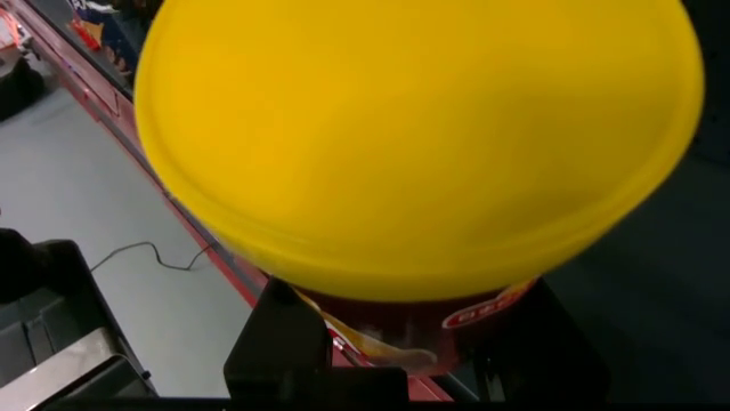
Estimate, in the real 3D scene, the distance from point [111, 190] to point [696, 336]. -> 1.99 m.
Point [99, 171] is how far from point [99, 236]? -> 0.40 m.
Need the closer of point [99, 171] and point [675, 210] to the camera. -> Point [675, 210].
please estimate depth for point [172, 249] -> 1.45 m.
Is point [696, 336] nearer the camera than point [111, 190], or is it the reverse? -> Point [696, 336].
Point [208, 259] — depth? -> 1.39 m.
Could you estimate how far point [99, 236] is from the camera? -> 1.55 m.
